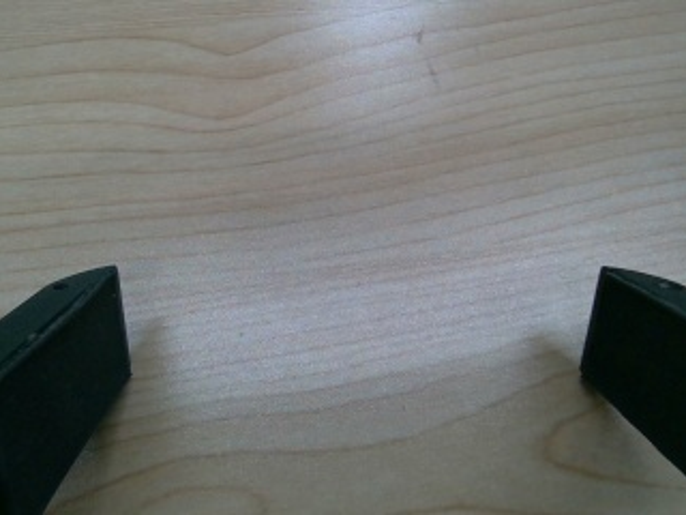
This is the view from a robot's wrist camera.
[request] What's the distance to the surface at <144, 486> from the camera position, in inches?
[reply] Approximately 3.3 inches.
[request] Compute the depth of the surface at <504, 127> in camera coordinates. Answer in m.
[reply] It's roughly 0.127 metres from the lens.
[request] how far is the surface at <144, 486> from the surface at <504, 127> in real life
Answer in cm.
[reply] 11.9 centimetres or so.
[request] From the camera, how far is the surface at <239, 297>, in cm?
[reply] Roughly 10.2 centimetres.
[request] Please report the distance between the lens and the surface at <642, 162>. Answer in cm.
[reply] Close to 12.4 centimetres.
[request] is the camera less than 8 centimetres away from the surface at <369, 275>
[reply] Nope
